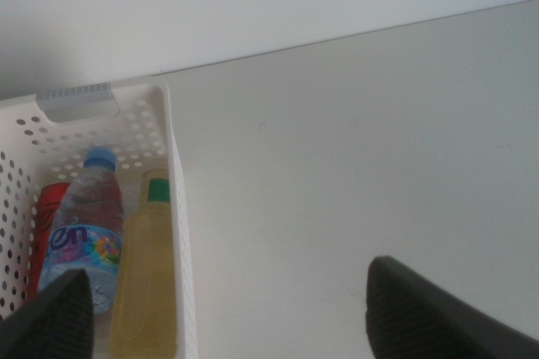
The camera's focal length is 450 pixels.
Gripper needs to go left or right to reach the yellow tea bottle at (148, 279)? left
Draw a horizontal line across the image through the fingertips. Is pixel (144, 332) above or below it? below
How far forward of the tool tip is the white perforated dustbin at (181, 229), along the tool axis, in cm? ~22.1 centimetres
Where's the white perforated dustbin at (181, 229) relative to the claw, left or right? left
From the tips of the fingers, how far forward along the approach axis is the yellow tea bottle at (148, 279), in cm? ~22.9 centimetres
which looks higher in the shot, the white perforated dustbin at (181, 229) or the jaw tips the white perforated dustbin at (181, 229)
